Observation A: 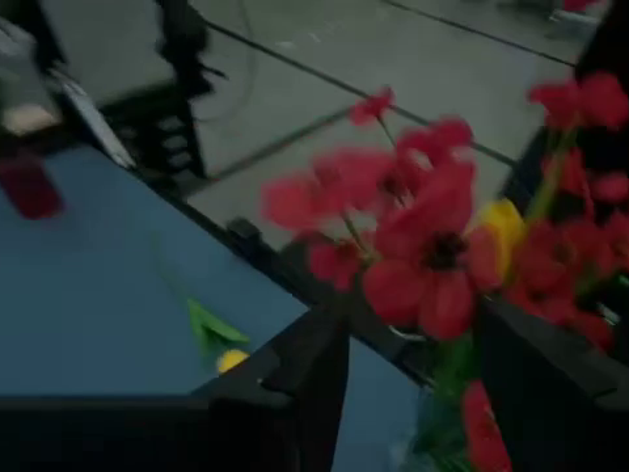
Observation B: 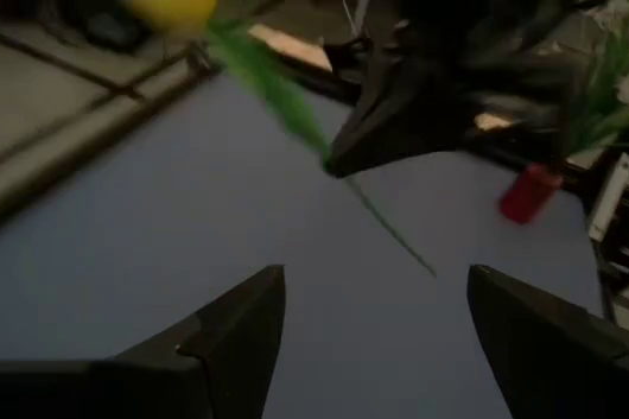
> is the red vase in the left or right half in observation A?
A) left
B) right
A) left
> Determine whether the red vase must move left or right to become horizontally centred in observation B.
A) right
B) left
B) left
